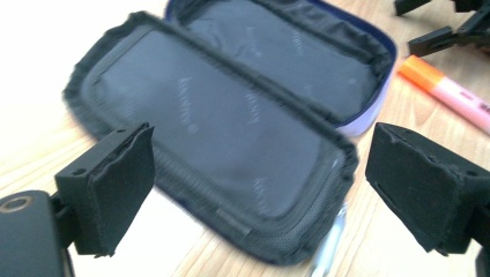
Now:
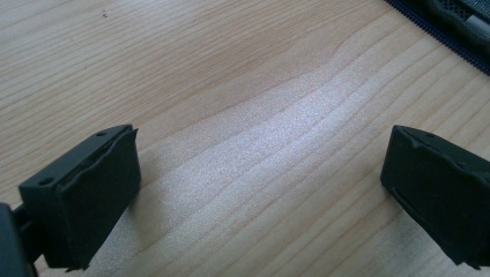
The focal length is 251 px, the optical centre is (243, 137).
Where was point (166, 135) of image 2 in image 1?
out of view
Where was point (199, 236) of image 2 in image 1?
out of view
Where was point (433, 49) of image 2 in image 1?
[203, 235]
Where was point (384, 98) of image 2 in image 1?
out of view
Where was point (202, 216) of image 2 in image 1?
out of view
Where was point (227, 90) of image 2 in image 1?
out of view
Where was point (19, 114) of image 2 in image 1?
out of view
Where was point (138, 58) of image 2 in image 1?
out of view
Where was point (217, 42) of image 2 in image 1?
out of view
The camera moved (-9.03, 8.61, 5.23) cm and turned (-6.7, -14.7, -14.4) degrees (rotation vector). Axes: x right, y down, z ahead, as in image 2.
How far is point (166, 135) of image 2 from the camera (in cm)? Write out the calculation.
Match in image 1: out of view, so can't triangulate
Depth by eye ~ 10.4 cm
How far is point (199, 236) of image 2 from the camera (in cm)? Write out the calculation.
Match in image 1: out of view, so can't triangulate
Depth by eye ~ 8.9 cm
